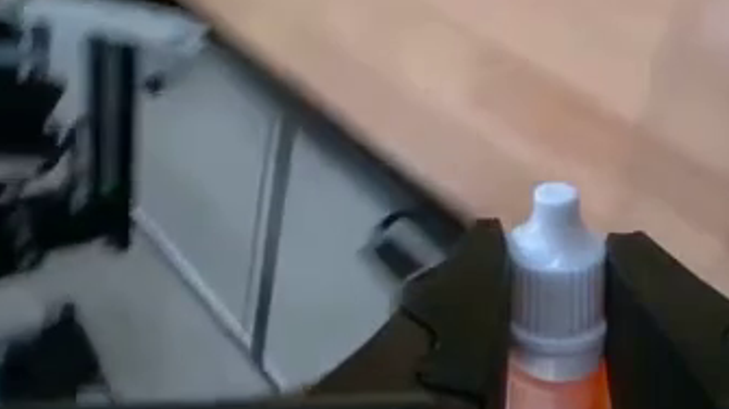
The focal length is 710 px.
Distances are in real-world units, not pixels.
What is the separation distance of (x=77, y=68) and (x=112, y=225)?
0.553 ft

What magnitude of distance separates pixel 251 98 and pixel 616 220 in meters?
0.300

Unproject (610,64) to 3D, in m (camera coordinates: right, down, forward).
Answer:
(0.102, -0.058, 0.279)

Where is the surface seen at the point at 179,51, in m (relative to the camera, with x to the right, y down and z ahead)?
(-0.139, -0.119, 0.564)

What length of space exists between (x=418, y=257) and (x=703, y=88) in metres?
0.184

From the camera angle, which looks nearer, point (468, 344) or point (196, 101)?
point (468, 344)

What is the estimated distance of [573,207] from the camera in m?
0.095

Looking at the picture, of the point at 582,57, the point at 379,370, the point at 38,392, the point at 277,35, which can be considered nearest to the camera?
the point at 379,370

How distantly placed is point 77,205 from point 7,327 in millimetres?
3504

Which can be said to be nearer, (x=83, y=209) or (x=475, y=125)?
(x=475, y=125)

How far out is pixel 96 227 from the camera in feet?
2.441

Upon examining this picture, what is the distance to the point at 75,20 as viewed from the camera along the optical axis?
0.565m

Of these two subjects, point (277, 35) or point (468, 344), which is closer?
point (468, 344)

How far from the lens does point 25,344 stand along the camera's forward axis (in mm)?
3773

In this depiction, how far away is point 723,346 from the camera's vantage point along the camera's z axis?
0.064 metres

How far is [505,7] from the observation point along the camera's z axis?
0.317 m

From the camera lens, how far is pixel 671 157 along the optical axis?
0.878 ft

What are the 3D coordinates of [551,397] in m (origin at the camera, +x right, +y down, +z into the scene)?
(0.026, 0.026, 0.097)

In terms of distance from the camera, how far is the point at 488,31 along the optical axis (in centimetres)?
32.8

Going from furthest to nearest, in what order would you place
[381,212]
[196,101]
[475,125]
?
[196,101]
[381,212]
[475,125]

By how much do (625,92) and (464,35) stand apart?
0.312 feet

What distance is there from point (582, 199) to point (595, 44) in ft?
0.230

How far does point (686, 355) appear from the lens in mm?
63
